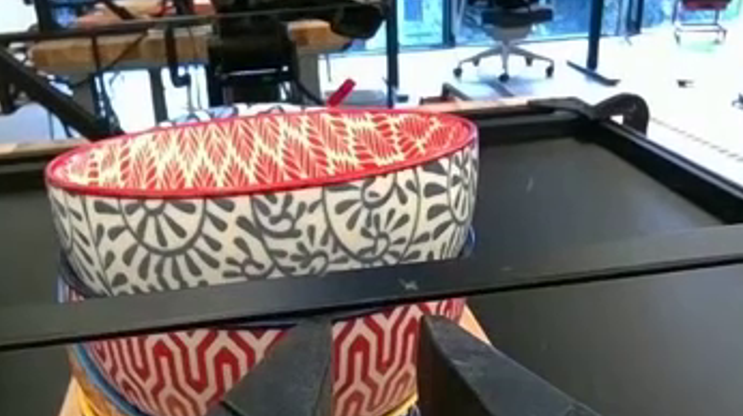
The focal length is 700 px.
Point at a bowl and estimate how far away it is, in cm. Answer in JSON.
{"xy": [318, 191], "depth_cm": 15.4}
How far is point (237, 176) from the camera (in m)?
0.23
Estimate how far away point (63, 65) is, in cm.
192.5
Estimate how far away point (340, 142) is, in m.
0.24
